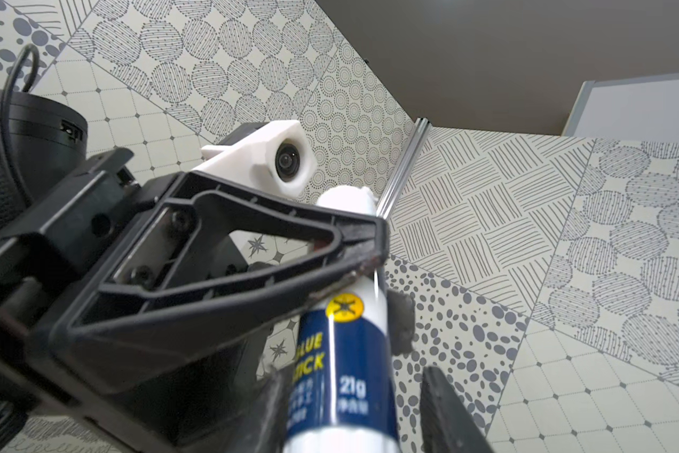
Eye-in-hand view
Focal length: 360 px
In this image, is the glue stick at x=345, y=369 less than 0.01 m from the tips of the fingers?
No

